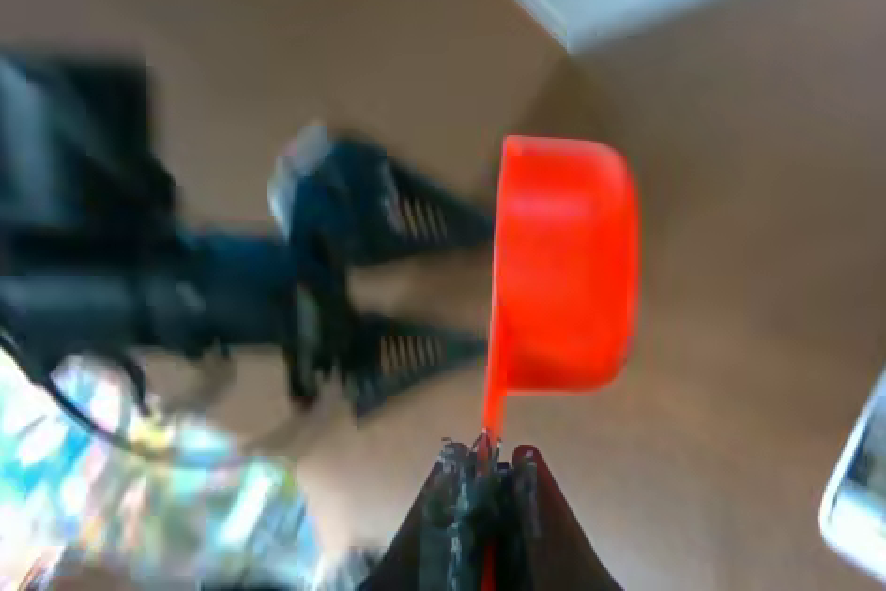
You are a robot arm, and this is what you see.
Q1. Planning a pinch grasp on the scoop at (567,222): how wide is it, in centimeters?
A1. I'd put it at 2.6 cm.

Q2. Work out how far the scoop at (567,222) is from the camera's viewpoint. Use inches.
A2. About 4.3 in from the camera.

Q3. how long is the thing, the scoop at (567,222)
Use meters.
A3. My estimate is 0.048 m.

